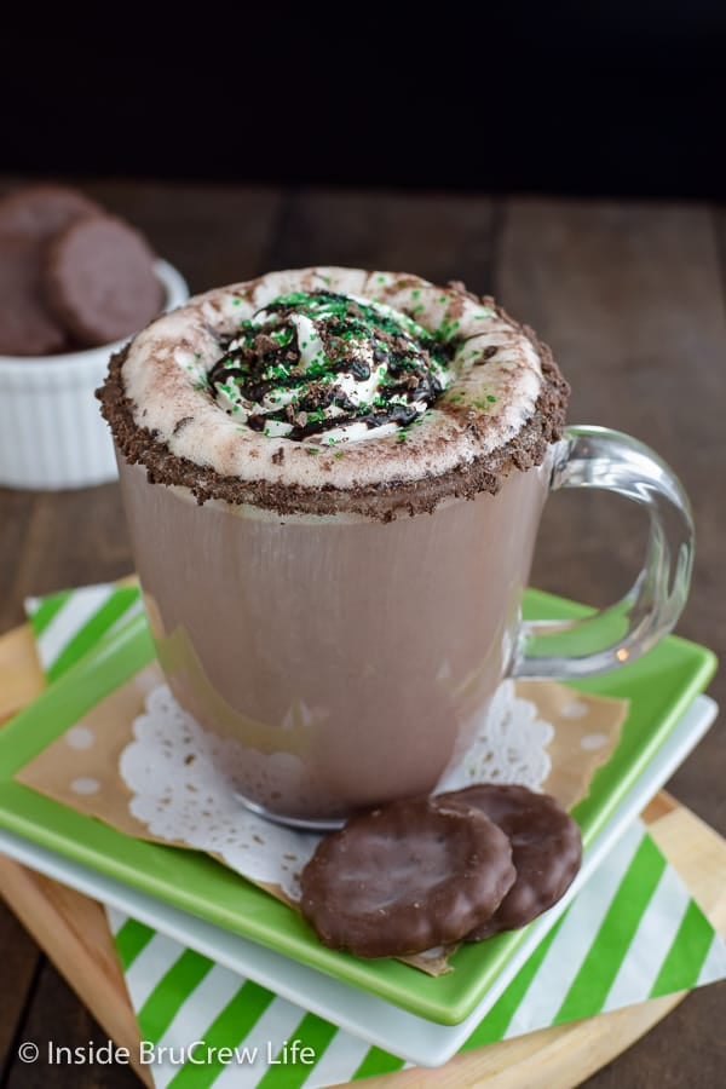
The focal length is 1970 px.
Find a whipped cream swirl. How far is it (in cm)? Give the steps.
Location: (330, 368)
Edge pixels: (209, 373), (449, 366)
Span in pixels = √((449 − 209)² + (373 − 366)²) = 240 px
Physical span ≈ 4.9 cm
Distance from the camera = focal length × physical span / span in pixels = 1970 × 4.9 / 240 = 40.2 cm
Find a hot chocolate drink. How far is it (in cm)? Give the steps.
Location: (338, 519)
Edge pixels: (328, 819), (333, 268)
Span in pixels = √((333 − 328)² + (819 − 268)²) = 551 px
Physical span ≈ 11.2 cm
Distance from the camera = focal length × physical span / span in pixels = 1970 × 11.2 / 551 = 40.0 cm
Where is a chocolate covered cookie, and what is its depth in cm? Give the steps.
Location: (407, 877)
Edge pixels: (303, 906), (511, 848)
Span in pixels = √((511 − 303)² + (906 − 848)²) = 216 px
Physical span ≈ 4.4 cm
Distance from the camera = focal length × physical span / span in pixels = 1970 × 4.4 / 216 = 40.1 cm
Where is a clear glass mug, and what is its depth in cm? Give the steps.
Location: (380, 621)
Edge pixels: (167, 674), (690, 548)
Span in pixels = √((690 − 167)² + (674 − 548)²) = 538 px
Physical span ≈ 11.2 cm
Distance from the camera = focal length × physical span / span in pixels = 1970 × 11.2 / 538 = 41.0 cm
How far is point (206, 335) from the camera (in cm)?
42.1
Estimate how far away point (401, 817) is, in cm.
41.2
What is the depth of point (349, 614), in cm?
39.1
